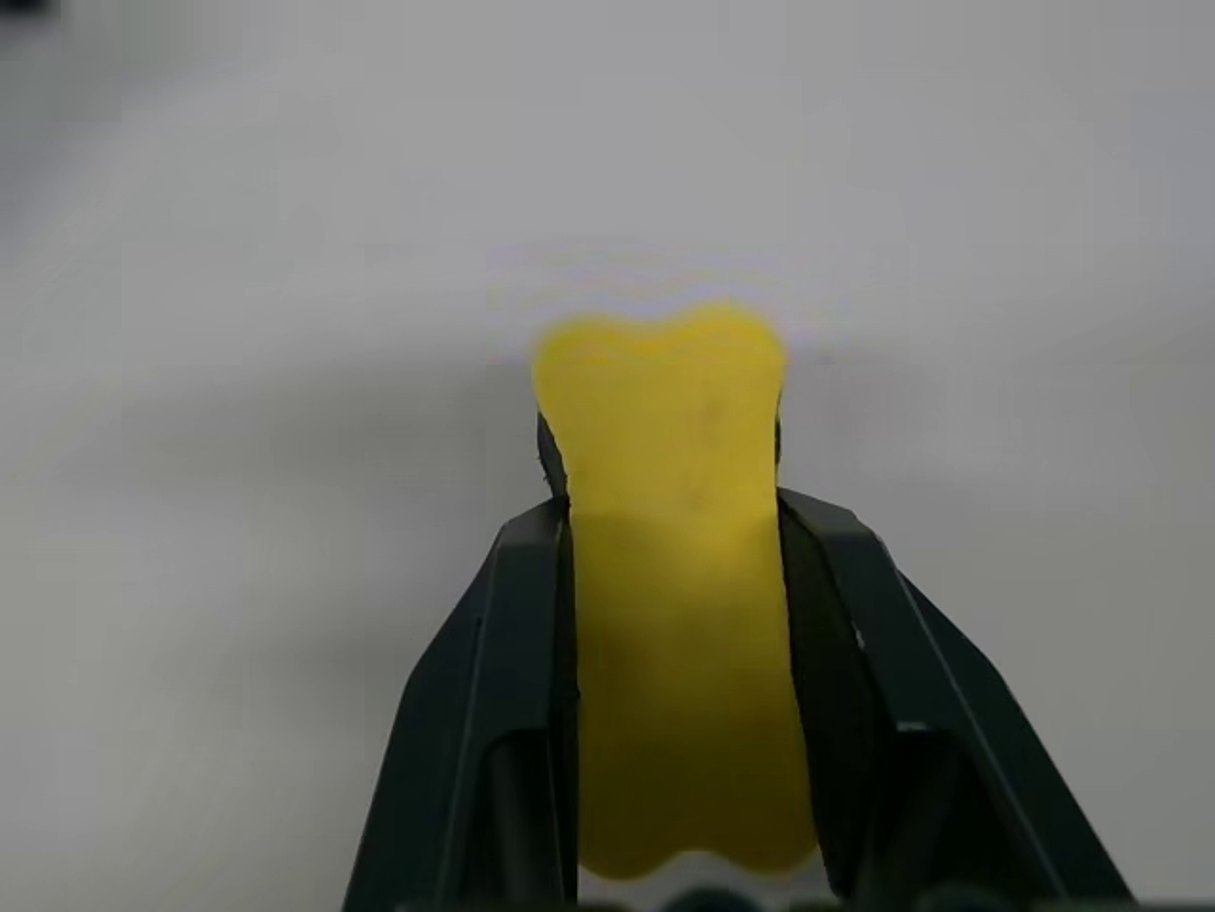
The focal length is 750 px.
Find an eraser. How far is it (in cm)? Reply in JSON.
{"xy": [665, 570], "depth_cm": 8.8}
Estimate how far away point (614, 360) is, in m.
0.100
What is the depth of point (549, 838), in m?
0.064
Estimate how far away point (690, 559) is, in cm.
8.8
